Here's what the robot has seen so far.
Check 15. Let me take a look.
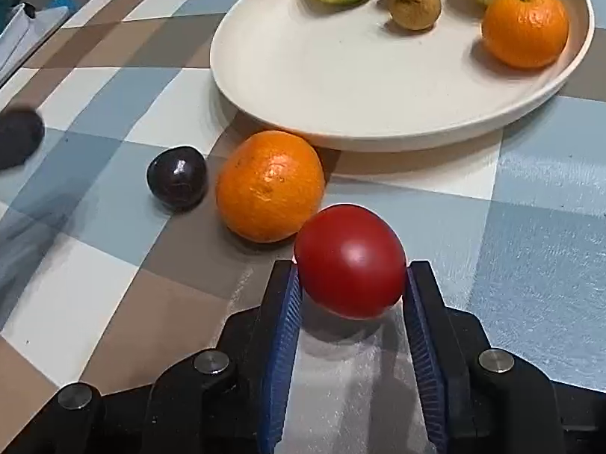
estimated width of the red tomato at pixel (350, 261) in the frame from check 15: 0.032 meters
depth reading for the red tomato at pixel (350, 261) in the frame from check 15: 0.112 meters
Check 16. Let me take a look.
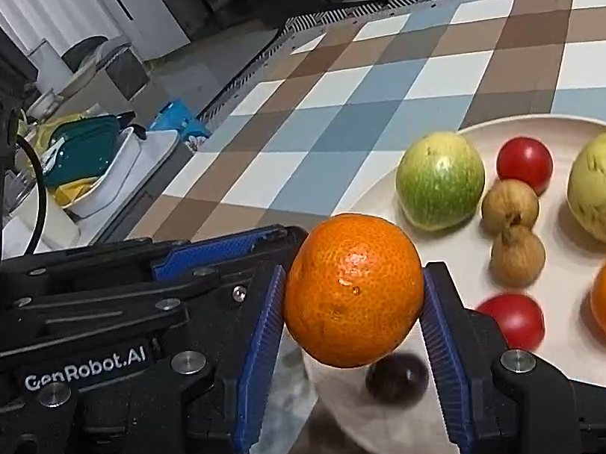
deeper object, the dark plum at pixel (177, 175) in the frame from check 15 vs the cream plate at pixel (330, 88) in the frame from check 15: the cream plate
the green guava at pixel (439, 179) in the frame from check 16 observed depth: 0.225 meters
